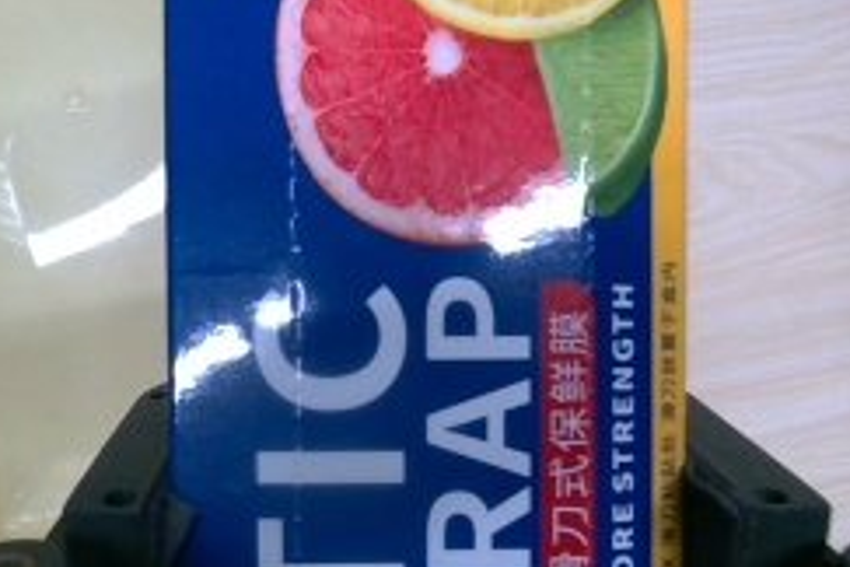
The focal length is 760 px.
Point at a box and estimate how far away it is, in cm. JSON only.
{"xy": [414, 421], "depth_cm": 7.9}
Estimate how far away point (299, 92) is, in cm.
7.8
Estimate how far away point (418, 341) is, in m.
0.078
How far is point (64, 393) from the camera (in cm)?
33.7
